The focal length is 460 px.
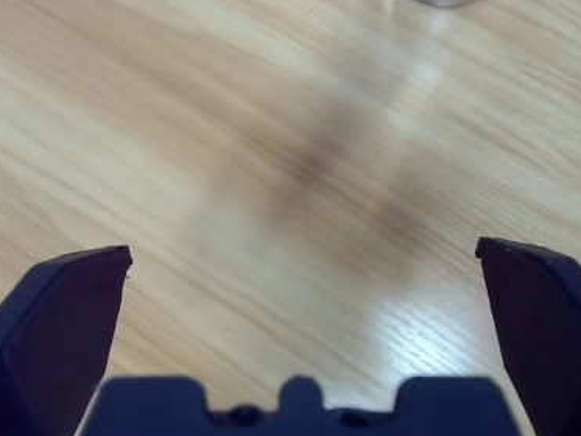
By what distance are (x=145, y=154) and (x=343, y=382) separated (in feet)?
0.55

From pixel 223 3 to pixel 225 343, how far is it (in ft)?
0.61

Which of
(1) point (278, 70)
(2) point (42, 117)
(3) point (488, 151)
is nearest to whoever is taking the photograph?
(3) point (488, 151)

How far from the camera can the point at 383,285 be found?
242 millimetres

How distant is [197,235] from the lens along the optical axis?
0.26 meters

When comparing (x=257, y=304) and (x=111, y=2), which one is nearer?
(x=257, y=304)

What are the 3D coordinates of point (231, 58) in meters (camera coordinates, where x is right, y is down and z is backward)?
(-0.032, -0.087, -0.267)

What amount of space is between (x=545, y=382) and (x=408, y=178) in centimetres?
16.9

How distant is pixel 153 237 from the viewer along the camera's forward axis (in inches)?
10.42

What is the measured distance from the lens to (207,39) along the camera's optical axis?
271 millimetres

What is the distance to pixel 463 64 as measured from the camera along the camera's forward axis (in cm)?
24.7

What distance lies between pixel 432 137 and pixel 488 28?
0.06m

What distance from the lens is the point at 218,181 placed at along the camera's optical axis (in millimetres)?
262

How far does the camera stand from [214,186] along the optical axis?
0.26m

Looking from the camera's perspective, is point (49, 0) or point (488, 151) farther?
point (49, 0)

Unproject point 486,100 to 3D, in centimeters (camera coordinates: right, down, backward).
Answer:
(10.1, -6.0, -24.3)

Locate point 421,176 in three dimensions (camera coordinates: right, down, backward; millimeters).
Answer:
(68, -21, -245)

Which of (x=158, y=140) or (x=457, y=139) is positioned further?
(x=158, y=140)

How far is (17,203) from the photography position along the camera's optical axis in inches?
11.03

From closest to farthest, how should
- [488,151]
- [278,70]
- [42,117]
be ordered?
[488,151] < [278,70] < [42,117]

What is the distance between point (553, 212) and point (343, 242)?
107 mm

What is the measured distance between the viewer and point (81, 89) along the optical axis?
11.03 inches

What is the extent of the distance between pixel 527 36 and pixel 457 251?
11.4 centimetres
